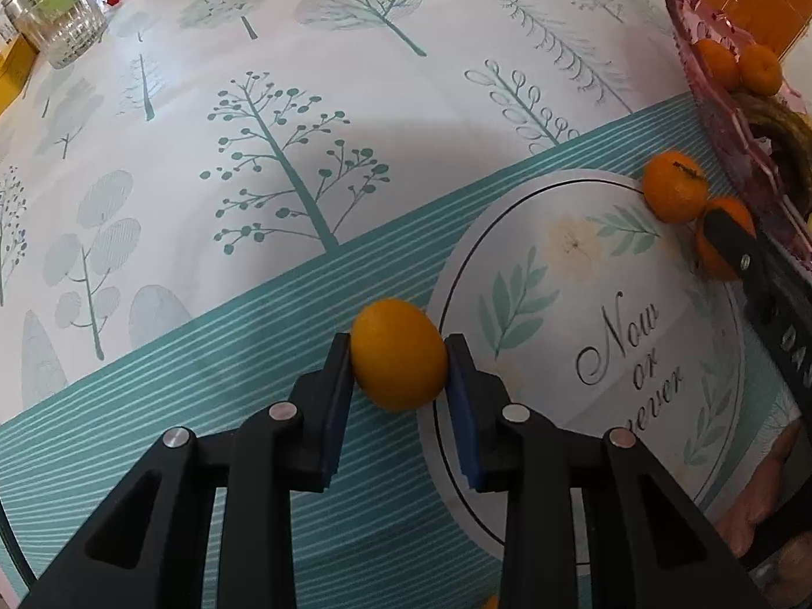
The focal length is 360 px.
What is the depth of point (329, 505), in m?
0.112
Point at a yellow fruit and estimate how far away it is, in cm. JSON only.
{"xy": [396, 347], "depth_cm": 10.0}
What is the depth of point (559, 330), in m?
0.138
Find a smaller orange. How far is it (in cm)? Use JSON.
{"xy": [674, 184], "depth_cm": 13.3}
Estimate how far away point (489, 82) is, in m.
0.185
